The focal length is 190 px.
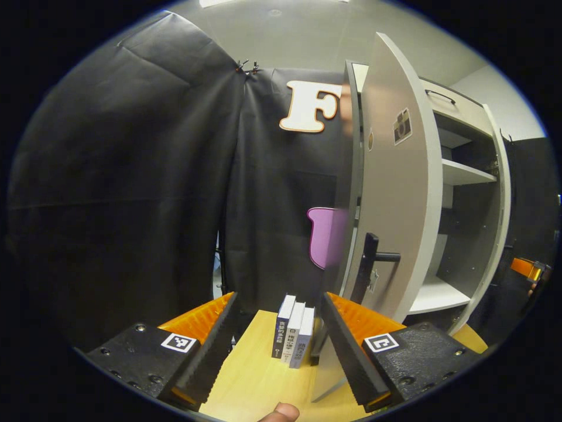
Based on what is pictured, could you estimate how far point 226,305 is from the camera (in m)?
0.116

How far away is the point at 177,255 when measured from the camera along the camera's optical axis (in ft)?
1.484

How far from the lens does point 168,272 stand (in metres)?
0.414

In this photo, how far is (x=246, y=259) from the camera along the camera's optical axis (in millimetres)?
755

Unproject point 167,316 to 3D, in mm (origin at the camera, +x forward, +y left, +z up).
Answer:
(390, 334, -350)

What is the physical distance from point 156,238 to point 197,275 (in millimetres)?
245

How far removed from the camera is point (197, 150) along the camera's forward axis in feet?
1.607

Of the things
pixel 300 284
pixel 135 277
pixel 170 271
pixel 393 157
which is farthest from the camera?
pixel 300 284

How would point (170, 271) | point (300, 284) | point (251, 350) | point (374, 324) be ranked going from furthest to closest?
point (300, 284)
point (251, 350)
point (170, 271)
point (374, 324)

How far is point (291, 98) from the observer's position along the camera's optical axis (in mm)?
670

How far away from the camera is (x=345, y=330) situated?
8.2 centimetres

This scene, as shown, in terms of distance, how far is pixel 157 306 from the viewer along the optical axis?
361 mm

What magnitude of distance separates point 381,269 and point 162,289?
509 millimetres

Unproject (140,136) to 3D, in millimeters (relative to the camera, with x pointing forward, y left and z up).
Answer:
(295, 310, 188)

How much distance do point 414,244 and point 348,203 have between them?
0.830ft

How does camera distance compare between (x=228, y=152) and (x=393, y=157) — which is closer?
(x=393, y=157)

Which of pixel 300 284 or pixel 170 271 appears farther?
pixel 300 284

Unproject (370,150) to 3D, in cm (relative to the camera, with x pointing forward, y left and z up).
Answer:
(29.2, -16.0, 12.2)

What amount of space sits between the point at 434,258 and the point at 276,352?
0.730m

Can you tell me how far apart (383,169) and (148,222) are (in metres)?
0.475

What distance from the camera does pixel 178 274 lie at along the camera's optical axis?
0.459 m

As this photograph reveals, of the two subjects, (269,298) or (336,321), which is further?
(269,298)

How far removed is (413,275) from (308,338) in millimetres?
444
